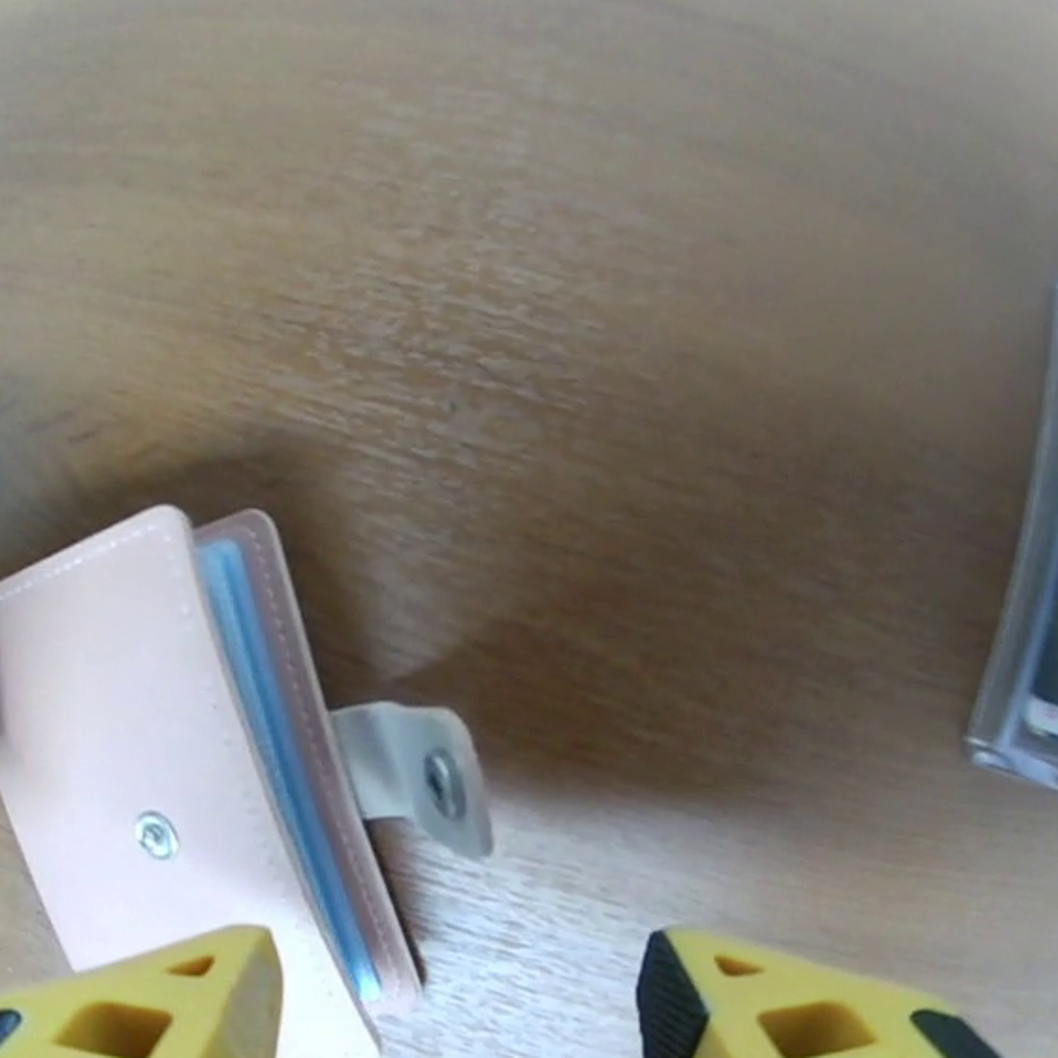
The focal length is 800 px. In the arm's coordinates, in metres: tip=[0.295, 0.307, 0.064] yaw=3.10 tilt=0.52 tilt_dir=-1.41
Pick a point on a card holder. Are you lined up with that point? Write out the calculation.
Card holder: at (185, 795)
Where the gripper would land: (535, 816)
Gap right in the image ≈ -0.059 m
Gap up in the image ≈ 0.007 m
Image right, in the arm's axes = (cos(yaw), sin(yaw)) = (cos(3.10), sin(3.10)) = (-0.999, 0.042)
Image up, in the arm's axes = (-sin(yaw), cos(yaw)) = (-0.042, -0.999)
Move = gap right · image right + gap up · image up = -0.059 · (-0.999, 0.042) + 0.007 · (-0.042, -0.999) = (0.059, -0.009) m
New position = tip + move = (0.295, 0.307) + (0.059, -0.009) = (0.354, 0.298) m
Length of the move = √(0.059² + (-0.009)²) = 0.060 m
Lined up (within 0.02 m)? 0.060 ≥ 0.02, so no
